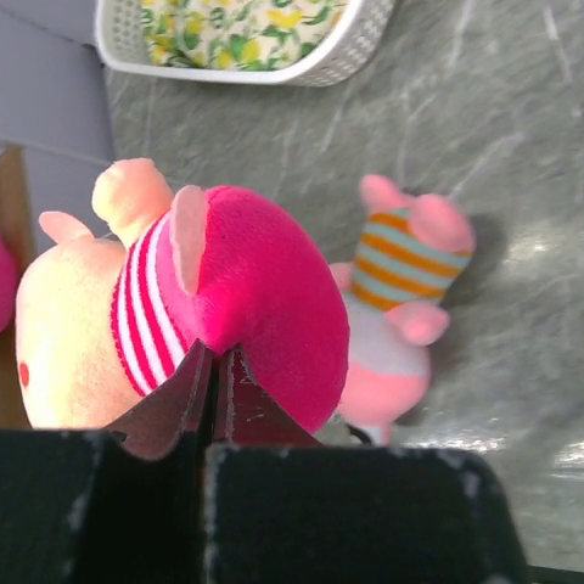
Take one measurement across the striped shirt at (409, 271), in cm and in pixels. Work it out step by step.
True size ≈ 7.2 cm
Edge pixels: (361, 239), (443, 294)
Size in pixels = √((443 - 361)² + (294 - 239)²) = 99 px
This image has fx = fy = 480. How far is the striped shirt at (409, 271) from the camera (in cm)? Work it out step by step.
Depth = focal length × true size / size in pixels = 480 × 7.2 / 99 = 34.9 cm
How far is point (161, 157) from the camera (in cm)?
60.5
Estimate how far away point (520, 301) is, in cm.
34.7
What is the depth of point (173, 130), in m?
0.590
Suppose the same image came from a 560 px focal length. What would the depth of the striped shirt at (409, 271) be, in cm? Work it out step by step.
Depth = focal length × true size / size in pixels = 560 × 7.2 / 99 = 40.7 cm
